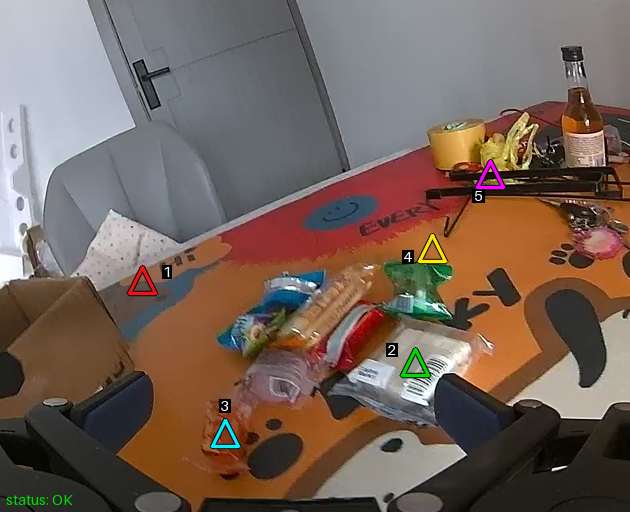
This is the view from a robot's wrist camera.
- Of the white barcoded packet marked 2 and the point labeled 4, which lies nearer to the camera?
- The white barcoded packet marked 2
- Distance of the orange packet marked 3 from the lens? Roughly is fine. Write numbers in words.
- Twenty-five centimetres
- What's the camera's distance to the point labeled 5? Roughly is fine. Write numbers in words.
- Forty-eight centimetres
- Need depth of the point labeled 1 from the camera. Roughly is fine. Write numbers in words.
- Fifty-six centimetres
